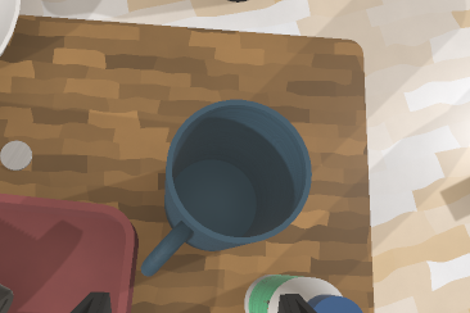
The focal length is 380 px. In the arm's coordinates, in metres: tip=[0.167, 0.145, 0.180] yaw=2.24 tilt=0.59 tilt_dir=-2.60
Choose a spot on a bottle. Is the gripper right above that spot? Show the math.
Bottle: at (312, 291)
Where the gripper would land: (174, 279)
Error right in the picture: about 0.074 m
Error up in the picture: about -0.003 m
Picture right, in the arm's axes = (cos(yaw), sin(yaw)) = (cos(2.24), sin(2.24)) = (-0.620, 0.784)
Picture up, in the arm's axes = (-sin(yaw), cos(yaw)) = (-0.784, -0.620)
Move = error right * picture right + error up * picture up = 0.074 * (-0.620, 0.784) + (-0.003) * (-0.784, -0.620) = (-0.044, 0.060) m
Goal = tip + move = (0.167, 0.145) + (-0.044, 0.060) = (0.123, 0.205) m
Distance to move = sqrt((-0.044)^2 + 0.060^2) = 0.074 m
Lined up (within 0.02 m)? 0.074 >= 0.02, so no
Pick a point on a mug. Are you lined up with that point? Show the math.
Mug: at (231, 180)
Where the gripper would land: (174, 279)
Error right in the picture: about 0.045 m
Error up in the picture: about 0.079 m
Picture right, in the arm's axes = (cos(yaw), sin(yaw)) = (cos(2.24), sin(2.24)) = (-0.620, 0.784)
Picture up, in the arm's axes = (-sin(yaw), cos(yaw)) = (-0.784, -0.620)
Move = error right * picture right + error up * picture up = 0.045 * (-0.620, 0.784) + 0.079 * (-0.784, -0.620) = (-0.090, -0.014) m
Goal = tip + move = (0.167, 0.145) + (-0.090, -0.014) = (0.077, 0.131) m
Distance to move = sqrt((-0.090)^2 + (-0.014)^2) = 0.091 m
Lined up (within 0.02 m)? 0.091 >= 0.02, so no
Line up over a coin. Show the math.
Coin: at (16, 155)
Where the gripper would land: (174, 279)
Error right in the picture: about -0.125 m
Error up in the picture: about 0.094 m
Picture right, in the arm's axes = (cos(yaw), sin(yaw)) = (cos(2.24), sin(2.24)) = (-0.620, 0.784)
Picture up, in the arm's axes = (-sin(yaw), cos(yaw)) = (-0.784, -0.620)
Move = error right * picture right + error up * picture up = -0.125 * (-0.620, 0.784) + 0.094 * (-0.784, -0.620) = (0.004, -0.156) m
Goal = tip + move = (0.167, 0.145) + (0.004, -0.156) = (0.171, -0.011) m
Distance to move = sqrt(0.004^2 + (-0.156)^2) = 0.156 m
Lined up already (within 0.02 m)? 0.156 >= 0.02, so no
